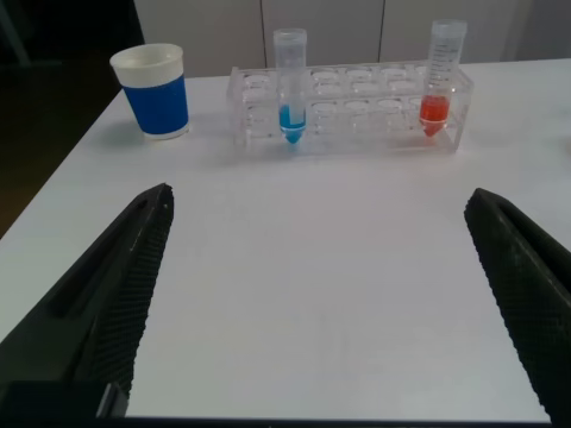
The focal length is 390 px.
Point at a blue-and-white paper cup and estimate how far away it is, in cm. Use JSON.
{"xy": [149, 67], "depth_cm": 39.5}
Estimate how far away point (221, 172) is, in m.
0.403
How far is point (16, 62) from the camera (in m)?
2.917
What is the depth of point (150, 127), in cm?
45.0
